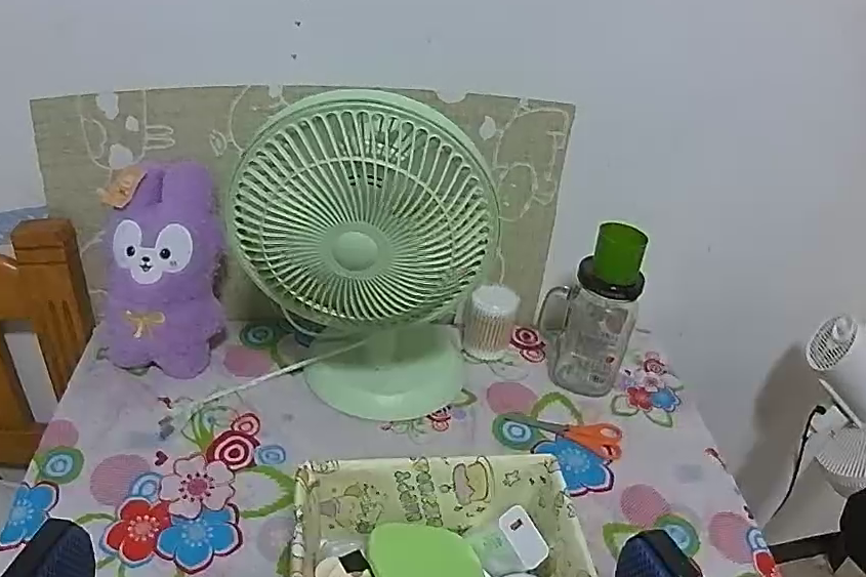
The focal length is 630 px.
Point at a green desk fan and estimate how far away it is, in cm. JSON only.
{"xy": [363, 203], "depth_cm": 45.0}
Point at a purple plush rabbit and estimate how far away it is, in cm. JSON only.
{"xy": [164, 315], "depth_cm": 63.5}
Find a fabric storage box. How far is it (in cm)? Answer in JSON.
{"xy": [340, 499], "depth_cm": 46.6}
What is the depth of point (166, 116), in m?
0.617
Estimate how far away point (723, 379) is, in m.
0.858
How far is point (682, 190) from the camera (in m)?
0.678
